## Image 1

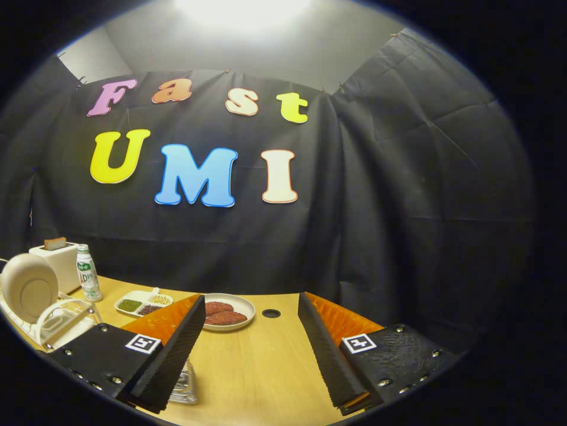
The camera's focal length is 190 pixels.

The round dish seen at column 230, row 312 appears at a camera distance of forty-three centimetres.
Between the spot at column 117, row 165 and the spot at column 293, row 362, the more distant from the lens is the spot at column 117, row 165.
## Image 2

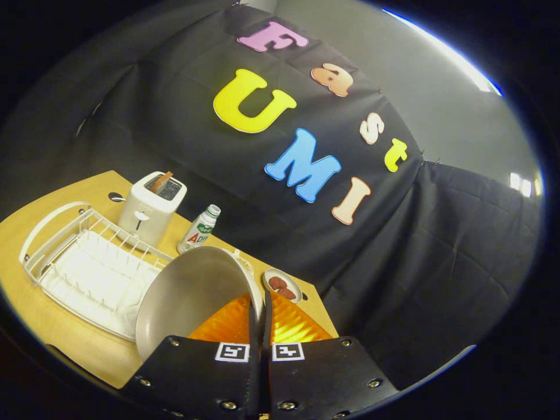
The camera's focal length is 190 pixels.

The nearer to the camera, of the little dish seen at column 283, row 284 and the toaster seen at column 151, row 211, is the toaster.
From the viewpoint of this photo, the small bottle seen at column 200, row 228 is forty-six centimetres away.
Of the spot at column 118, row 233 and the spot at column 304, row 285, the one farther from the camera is the spot at column 304, row 285.
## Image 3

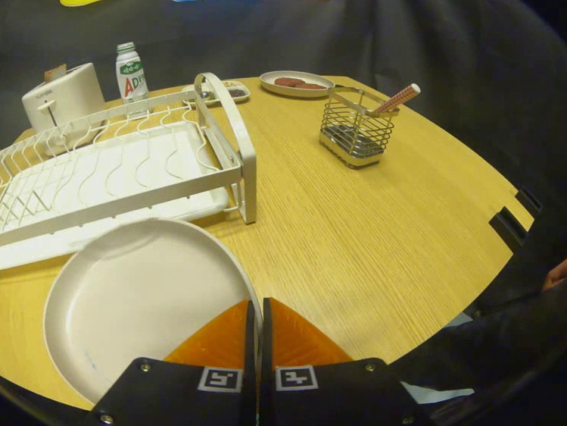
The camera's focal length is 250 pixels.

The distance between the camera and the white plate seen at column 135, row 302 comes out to sixteen centimetres.
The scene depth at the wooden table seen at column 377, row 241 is twenty-four centimetres.
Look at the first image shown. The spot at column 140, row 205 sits sixty-five centimetres from the camera.
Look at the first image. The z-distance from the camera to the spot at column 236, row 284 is seventy-six centimetres.
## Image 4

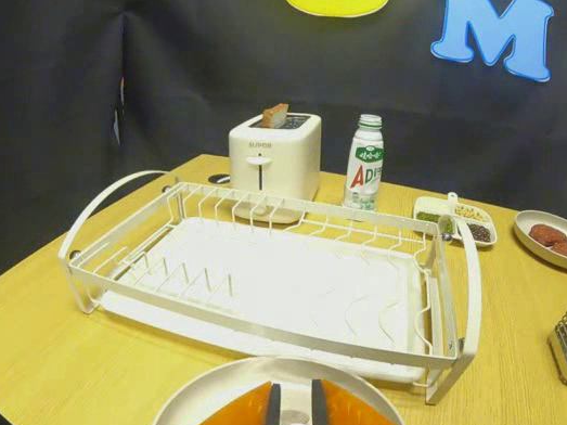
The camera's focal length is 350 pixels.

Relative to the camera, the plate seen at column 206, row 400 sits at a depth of twenty-three centimetres.
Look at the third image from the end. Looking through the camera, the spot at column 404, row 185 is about one hundred fifteen centimetres away.
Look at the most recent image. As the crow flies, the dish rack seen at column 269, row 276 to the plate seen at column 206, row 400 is twenty-two centimetres.
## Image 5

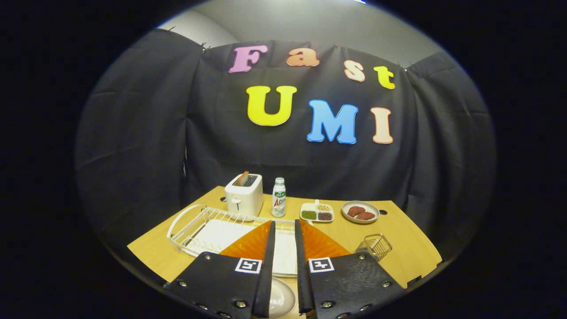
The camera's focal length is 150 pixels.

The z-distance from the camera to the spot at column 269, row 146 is ninety centimetres.
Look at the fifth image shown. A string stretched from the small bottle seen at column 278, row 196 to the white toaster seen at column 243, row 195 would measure fourteen centimetres.
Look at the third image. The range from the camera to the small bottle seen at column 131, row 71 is thirty-three centimetres.
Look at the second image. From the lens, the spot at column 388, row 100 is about ninety-one centimetres away.
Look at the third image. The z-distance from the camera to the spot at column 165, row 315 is fifteen centimetres.
